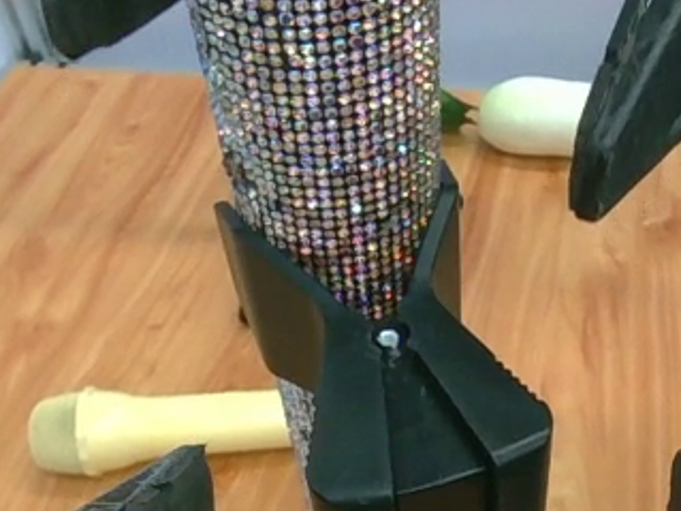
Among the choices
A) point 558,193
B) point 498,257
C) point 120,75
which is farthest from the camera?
point 120,75

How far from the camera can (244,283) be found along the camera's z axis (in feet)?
0.550

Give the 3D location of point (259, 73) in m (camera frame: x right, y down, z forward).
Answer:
(-0.011, -0.025, 0.137)

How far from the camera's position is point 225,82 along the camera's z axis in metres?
0.142

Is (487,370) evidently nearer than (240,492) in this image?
Yes

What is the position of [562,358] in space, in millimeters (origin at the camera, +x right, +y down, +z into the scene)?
(136, 63, 552)

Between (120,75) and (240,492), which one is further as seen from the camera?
(120,75)

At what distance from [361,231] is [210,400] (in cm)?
38.6

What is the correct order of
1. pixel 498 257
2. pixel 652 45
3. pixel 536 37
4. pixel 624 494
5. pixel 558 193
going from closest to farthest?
pixel 652 45 → pixel 624 494 → pixel 498 257 → pixel 558 193 → pixel 536 37

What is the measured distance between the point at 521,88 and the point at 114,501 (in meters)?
0.620

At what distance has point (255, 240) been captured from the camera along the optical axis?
159 millimetres

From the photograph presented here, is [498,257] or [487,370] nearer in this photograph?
[487,370]

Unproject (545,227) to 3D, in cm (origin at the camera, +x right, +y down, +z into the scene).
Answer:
(14.6, -1.9, 64.8)

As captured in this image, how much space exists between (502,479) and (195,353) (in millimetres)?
484

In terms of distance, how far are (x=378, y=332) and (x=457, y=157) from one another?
1.935ft

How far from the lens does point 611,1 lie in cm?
77.8

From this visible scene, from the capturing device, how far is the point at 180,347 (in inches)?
23.69

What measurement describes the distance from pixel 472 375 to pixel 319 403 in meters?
0.023

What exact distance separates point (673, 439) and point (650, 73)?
1.388ft

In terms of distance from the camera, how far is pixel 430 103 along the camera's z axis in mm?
149

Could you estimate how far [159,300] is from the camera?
63.8cm

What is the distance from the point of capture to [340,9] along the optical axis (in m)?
0.130

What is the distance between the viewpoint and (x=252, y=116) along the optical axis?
142mm
